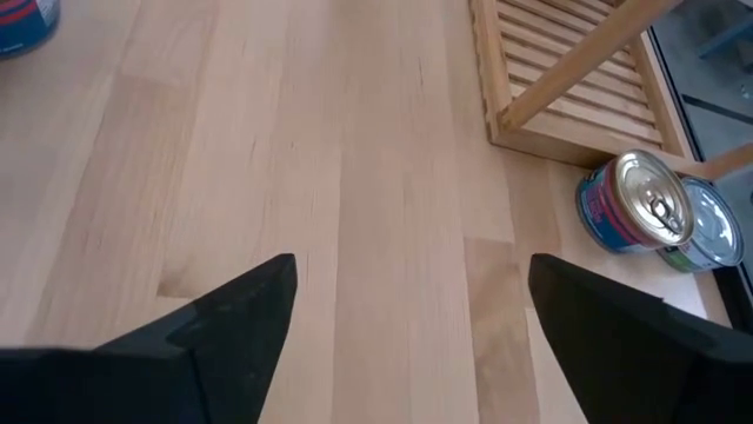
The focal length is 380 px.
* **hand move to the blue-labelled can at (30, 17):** 19 cm left, then 8 cm up, then 13 cm forward
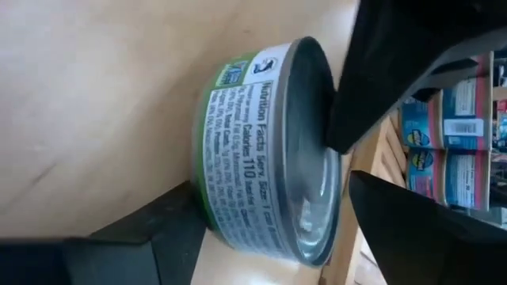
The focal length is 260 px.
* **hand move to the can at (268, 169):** 1 cm left, then 2 cm up, then 3 cm back
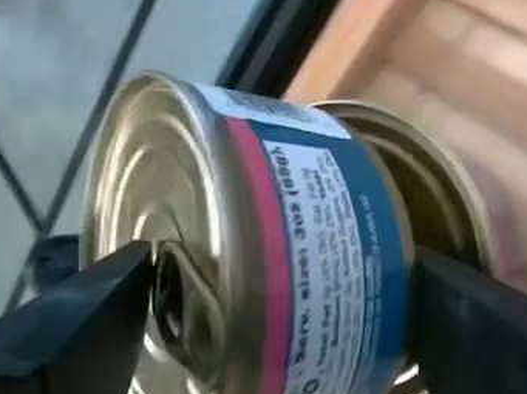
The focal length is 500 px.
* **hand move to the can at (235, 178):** 1 cm left, then 3 cm up, then 2 cm back
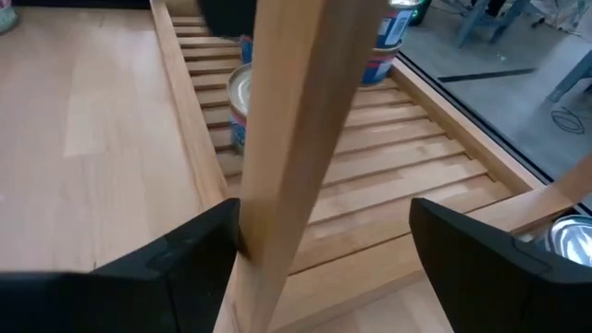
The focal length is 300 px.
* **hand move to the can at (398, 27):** 9 cm right, then 8 cm up, then 22 cm forward
